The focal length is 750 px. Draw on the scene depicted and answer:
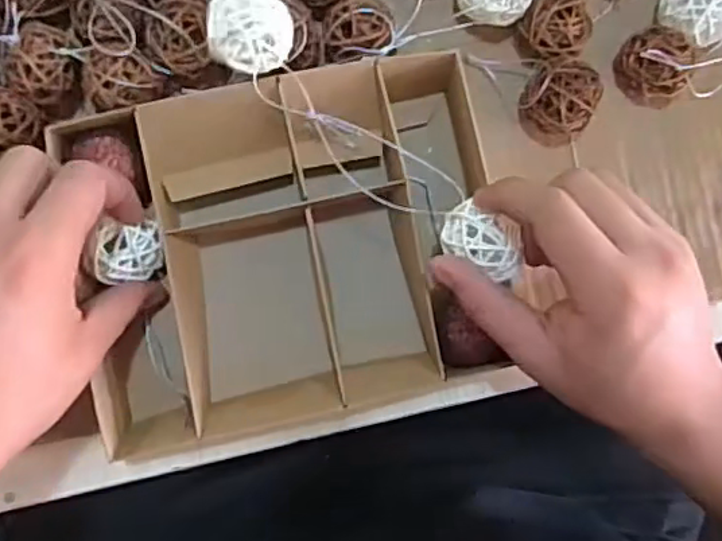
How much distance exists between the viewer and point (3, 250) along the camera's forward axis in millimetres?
304

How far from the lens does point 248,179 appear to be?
1.300 ft

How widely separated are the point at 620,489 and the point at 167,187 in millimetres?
341

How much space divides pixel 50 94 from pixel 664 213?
0.336 m

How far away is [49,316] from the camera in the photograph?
1.026 ft

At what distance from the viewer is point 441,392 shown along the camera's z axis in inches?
16.48

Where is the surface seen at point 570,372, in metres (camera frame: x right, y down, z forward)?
(0.091, 0.043, 0.320)

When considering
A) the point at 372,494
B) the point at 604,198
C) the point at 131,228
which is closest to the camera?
the point at 604,198

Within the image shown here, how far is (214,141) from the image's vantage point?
0.385 m

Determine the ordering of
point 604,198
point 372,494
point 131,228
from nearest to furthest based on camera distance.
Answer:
point 604,198 < point 131,228 < point 372,494

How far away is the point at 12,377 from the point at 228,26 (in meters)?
0.174

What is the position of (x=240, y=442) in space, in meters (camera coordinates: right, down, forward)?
(-0.063, 0.090, 0.412)

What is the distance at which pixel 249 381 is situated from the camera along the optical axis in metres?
0.414

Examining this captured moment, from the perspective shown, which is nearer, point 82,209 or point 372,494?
point 82,209

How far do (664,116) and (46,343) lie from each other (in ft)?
1.114

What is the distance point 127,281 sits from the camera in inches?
14.81

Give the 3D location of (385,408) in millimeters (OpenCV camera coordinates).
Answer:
(15, 75, 418)

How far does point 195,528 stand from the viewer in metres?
0.485

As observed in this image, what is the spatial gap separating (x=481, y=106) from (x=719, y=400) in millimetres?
198

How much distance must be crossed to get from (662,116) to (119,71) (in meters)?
0.295

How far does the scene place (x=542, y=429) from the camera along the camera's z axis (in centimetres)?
50.8

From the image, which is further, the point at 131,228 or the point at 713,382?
the point at 131,228
